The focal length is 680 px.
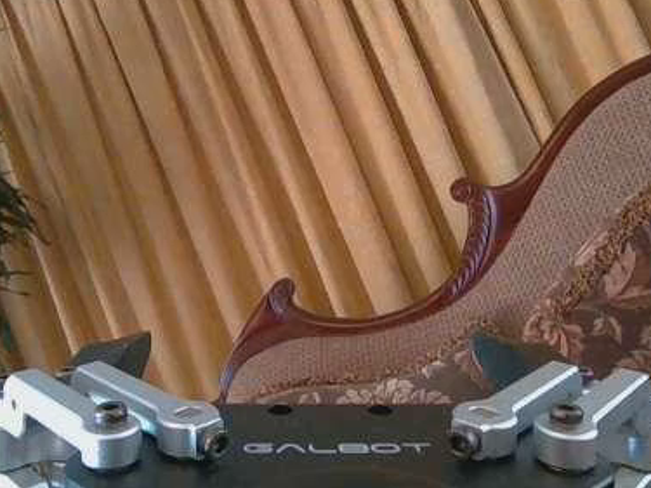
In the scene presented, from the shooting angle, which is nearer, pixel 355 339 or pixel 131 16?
pixel 355 339

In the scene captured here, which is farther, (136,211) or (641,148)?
(136,211)

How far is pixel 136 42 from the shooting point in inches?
95.10

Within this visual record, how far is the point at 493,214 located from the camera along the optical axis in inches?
68.63

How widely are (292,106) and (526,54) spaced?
77.9cm

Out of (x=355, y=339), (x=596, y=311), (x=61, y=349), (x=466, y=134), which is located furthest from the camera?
(x=61, y=349)

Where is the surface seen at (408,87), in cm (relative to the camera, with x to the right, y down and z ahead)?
(26.9, -51.0, 219.4)

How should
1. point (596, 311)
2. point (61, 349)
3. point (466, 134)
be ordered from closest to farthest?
point (596, 311), point (466, 134), point (61, 349)

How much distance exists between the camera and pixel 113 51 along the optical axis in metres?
2.440

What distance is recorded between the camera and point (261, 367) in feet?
6.070

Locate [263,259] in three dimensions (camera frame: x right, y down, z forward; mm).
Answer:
(-224, 52, 2427)

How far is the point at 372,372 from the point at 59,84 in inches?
65.45

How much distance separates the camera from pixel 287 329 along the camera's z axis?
1.871 meters

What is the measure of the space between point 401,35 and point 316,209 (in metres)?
0.646

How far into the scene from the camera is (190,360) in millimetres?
2548

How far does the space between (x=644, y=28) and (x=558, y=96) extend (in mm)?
313

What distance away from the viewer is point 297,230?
94.57 inches

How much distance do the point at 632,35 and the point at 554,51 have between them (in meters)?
0.224

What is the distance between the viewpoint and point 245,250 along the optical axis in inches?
96.72

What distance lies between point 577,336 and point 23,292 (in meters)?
2.083

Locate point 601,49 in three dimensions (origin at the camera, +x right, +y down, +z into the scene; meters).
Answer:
(0.857, -0.608, 2.122)

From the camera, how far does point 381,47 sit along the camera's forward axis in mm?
2207

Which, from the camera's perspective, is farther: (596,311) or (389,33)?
(389,33)
